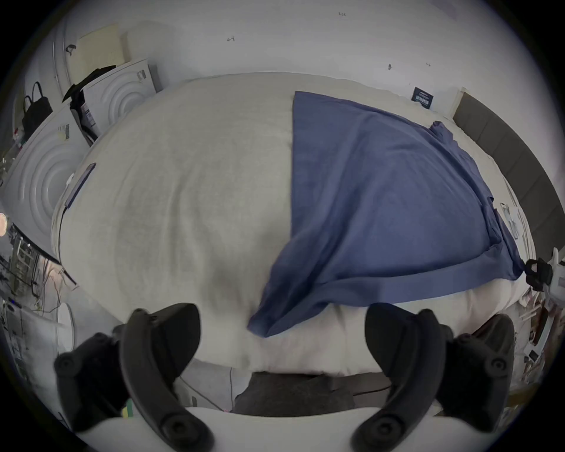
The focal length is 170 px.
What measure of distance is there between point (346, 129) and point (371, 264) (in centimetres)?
28.1

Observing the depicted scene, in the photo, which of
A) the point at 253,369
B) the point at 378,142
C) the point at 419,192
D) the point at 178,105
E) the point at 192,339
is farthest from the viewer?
the point at 178,105

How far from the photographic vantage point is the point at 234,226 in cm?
19.1

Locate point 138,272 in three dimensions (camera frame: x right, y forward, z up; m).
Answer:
(-0.194, 0.164, -0.062)

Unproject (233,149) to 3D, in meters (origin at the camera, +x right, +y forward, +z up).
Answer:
(-0.083, 0.258, 0.132)

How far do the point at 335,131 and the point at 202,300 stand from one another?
14.20 inches

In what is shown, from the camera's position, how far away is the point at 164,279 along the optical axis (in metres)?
0.16

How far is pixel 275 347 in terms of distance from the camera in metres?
0.15

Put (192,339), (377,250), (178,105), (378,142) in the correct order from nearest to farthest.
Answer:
(192,339) < (377,250) < (378,142) < (178,105)

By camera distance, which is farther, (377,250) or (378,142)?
(378,142)

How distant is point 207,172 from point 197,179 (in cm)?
1.8

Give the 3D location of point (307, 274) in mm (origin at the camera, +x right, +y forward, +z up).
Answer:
(26, 171, -51)

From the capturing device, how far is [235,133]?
0.28 m

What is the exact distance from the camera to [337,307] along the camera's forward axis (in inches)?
6.48

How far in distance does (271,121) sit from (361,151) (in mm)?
190

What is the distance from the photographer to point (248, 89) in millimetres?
436

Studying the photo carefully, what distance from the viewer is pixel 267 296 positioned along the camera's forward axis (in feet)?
0.53

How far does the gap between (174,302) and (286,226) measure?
0.16m

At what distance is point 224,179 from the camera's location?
225 mm

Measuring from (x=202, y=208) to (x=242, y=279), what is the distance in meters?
0.11

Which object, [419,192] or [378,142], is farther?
[378,142]

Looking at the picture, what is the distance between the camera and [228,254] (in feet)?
0.58

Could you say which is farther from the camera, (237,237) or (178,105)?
(178,105)
